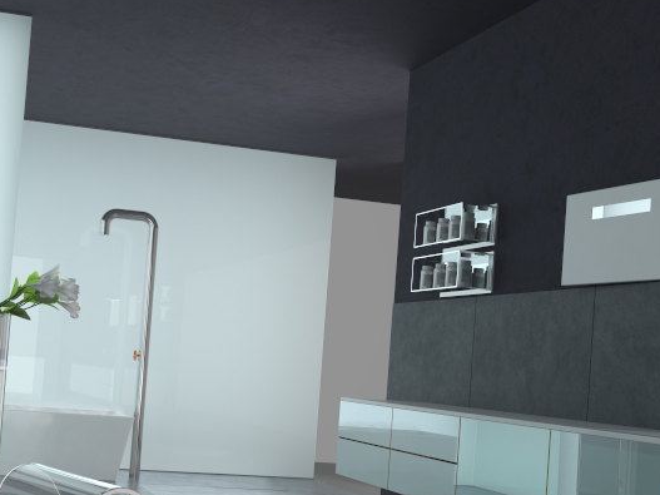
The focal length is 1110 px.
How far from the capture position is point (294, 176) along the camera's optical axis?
13108 mm

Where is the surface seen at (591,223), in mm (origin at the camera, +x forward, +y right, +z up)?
(6525, 1475, 127)

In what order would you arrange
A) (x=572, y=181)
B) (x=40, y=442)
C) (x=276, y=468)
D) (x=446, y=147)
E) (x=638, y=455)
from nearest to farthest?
1. (x=638, y=455)
2. (x=572, y=181)
3. (x=446, y=147)
4. (x=40, y=442)
5. (x=276, y=468)

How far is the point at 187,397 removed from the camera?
12.4 meters

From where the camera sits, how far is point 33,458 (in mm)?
10632

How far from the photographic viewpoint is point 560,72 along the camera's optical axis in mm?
7250

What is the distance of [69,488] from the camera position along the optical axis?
127 inches

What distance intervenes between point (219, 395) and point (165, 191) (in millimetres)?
2406

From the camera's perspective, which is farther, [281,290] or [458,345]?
[281,290]

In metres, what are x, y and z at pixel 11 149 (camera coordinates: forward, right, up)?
(8.24, -2.39, 0.74)

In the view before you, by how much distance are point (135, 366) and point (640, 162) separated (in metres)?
7.27

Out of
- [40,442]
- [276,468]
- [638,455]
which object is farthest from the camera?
[276,468]

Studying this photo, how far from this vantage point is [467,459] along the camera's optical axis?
245 inches

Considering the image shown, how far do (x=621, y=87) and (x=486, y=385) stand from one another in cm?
217

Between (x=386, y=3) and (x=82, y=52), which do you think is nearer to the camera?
(x=386, y=3)

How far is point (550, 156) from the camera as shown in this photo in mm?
7240

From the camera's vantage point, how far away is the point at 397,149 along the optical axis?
41.4ft

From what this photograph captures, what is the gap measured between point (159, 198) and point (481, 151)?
17.5 ft

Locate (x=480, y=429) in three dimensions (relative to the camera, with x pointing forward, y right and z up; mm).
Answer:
(6128, 816, -994)

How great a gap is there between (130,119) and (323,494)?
4.44 meters

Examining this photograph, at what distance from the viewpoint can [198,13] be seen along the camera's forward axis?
817cm

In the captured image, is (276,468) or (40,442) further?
(276,468)

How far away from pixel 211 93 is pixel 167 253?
260 cm
